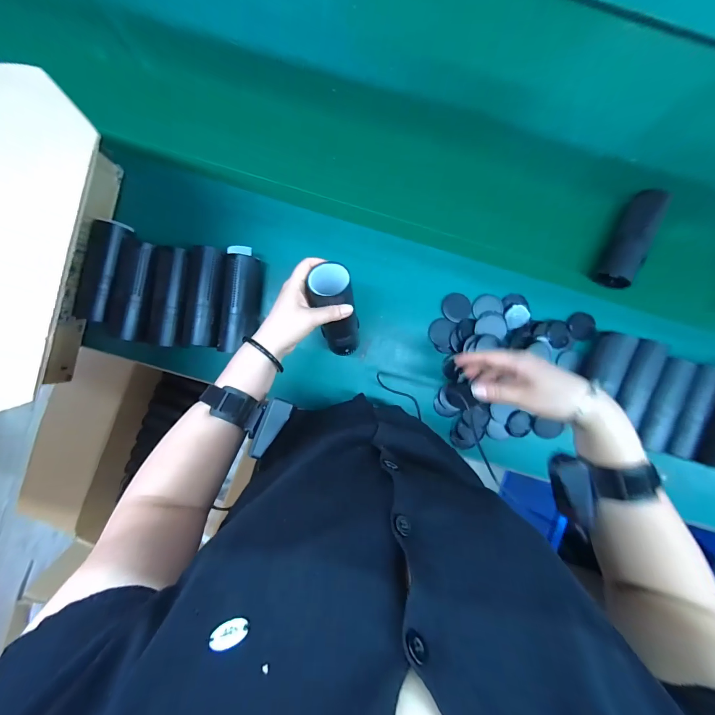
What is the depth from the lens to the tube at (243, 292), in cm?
53.9
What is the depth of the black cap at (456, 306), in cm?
57.2
